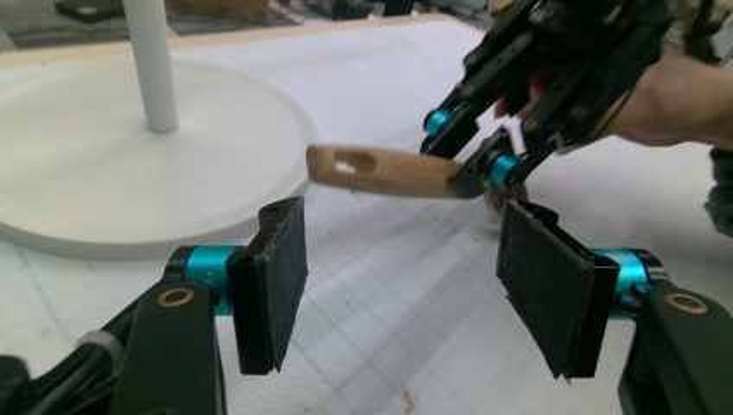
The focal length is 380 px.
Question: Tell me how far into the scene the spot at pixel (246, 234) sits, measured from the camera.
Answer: It's roughly 20.9 cm from the lens.

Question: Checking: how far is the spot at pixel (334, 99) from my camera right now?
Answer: About 35.2 cm.

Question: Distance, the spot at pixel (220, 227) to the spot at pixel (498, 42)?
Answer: Around 18.7 cm.

